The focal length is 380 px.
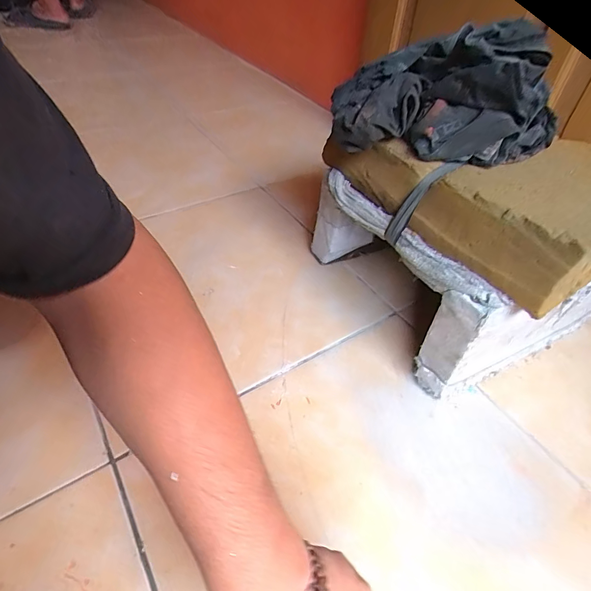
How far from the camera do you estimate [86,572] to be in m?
0.322

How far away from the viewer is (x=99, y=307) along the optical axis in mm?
186

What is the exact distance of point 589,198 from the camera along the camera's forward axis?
0.367 metres

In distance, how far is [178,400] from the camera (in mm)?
190

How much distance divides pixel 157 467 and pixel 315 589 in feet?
0.341

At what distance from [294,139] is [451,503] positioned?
1.003 metres

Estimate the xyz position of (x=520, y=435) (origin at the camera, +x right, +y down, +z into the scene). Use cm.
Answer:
(26.4, 16.4, 44.6)

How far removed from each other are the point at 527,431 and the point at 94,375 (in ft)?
1.542

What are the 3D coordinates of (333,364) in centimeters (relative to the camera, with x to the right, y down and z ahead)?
(5.0, 8.9, 49.2)

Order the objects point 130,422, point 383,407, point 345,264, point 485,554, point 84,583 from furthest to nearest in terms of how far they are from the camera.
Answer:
point 345,264 > point 383,407 > point 485,554 > point 84,583 > point 130,422

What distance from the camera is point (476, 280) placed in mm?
374

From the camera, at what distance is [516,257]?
34.4 centimetres

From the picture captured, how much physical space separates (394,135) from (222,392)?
35.5 cm

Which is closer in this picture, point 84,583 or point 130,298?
point 130,298

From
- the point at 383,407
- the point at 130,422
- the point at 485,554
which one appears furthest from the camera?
the point at 383,407

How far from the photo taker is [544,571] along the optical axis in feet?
1.151

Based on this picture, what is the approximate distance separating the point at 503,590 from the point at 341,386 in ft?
0.774

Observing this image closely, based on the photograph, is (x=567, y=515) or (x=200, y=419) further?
(x=567, y=515)

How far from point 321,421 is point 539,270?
0.870 feet

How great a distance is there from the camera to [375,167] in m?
0.461

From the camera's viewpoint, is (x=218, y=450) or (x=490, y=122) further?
(x=490, y=122)

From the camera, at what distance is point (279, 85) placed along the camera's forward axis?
1301 mm

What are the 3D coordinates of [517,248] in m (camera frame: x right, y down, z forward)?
(0.200, -0.042, 0.341)
